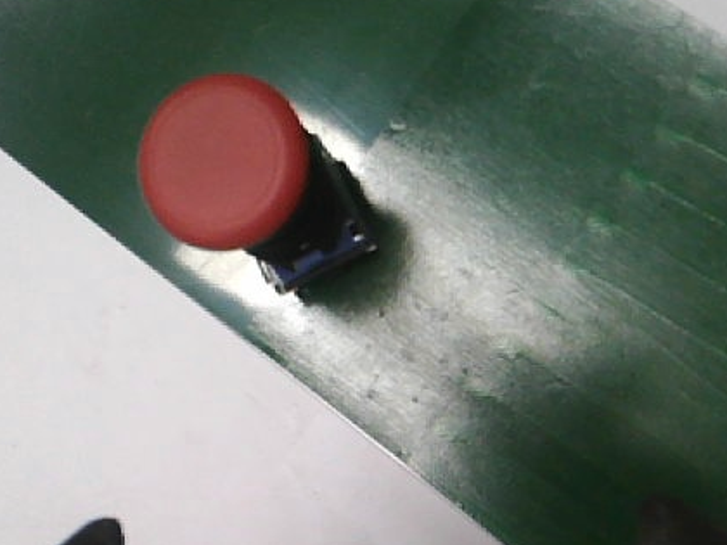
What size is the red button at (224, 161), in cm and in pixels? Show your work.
True span: about 3.1 cm
Opposite edges: (224, 75), (224, 248)
Span in pixels = 248 - 75 = 173 px
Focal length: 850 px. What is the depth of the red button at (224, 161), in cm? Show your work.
Depth = focal length * true span / span in pixels = 850 * 3.1 / 173 = 15.2 cm
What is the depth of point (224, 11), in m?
0.249
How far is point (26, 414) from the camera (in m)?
0.332
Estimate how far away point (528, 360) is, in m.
0.228
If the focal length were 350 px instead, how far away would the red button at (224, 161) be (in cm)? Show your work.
Depth = focal length * true span / span in pixels = 350 * 3.1 / 173 = 6.3 cm
